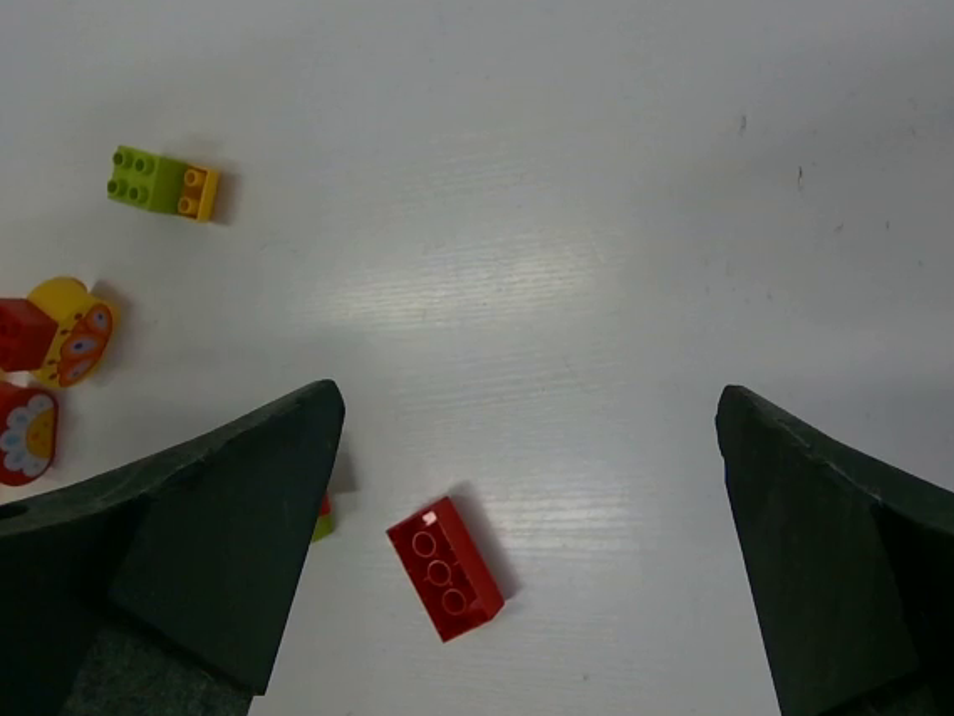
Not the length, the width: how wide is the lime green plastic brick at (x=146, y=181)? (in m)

0.039 m wide.

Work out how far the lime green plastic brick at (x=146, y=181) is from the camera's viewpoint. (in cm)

It's roughly 36.2 cm from the lens.

